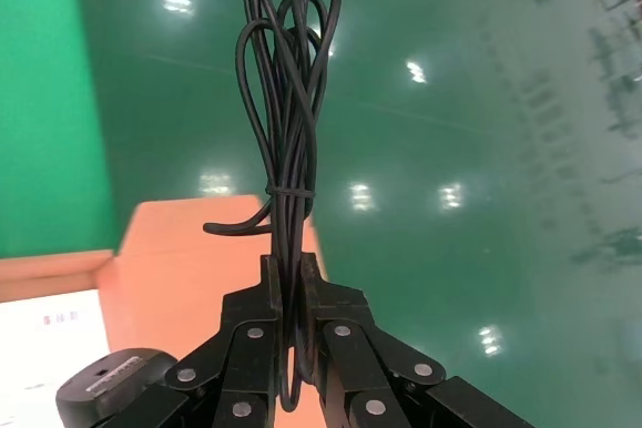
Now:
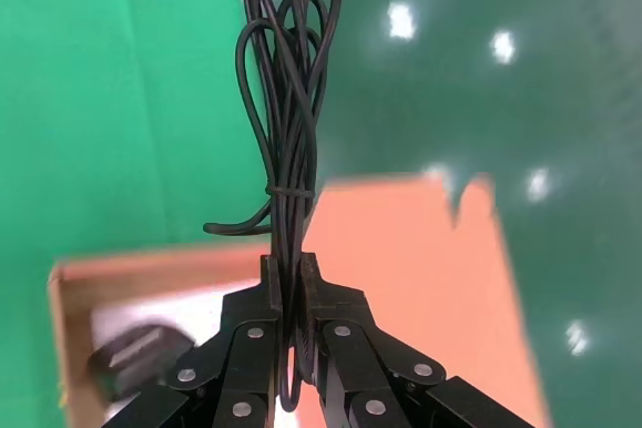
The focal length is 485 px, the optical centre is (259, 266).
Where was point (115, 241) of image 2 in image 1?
out of view
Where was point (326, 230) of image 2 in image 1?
[147, 242]
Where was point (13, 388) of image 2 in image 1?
out of view
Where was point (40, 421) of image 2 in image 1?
out of view
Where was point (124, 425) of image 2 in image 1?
on the gripper
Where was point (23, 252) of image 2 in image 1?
out of view
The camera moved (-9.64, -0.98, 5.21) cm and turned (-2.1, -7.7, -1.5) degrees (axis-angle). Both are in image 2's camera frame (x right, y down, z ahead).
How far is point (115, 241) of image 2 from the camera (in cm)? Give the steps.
Match in image 1: out of view, so can't triangulate
Depth ≈ 36.3 cm
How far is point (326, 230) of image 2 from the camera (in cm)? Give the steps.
Match in image 1: (147, 242)
Lens distortion: small
Without the rotation = (147, 242) rotated by (2.1, 7.7, 1.5) degrees = (215, 223)
Shift in x = 215 − 326 = -111 px
Pixels from centre = 215 − 259 = -44 px
Depth = (focal length × move right − pixels from centre × move ahead) ÷ shift = (485 × (-9.64) − (-44) × 5.21) ÷ (-111) = (-4675.4 − (-229.24)) ÷ (-111) = -4446.16 ÷ (-111) = 40.1 cm
